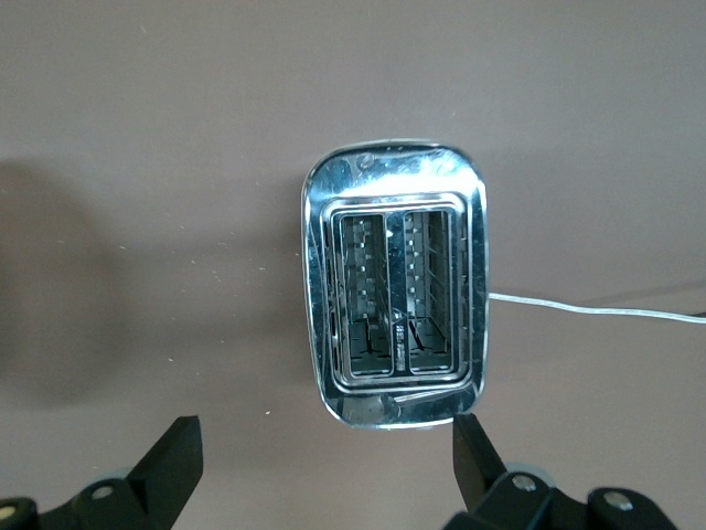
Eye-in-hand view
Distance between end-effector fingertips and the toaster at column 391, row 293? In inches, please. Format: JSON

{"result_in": 7.8}

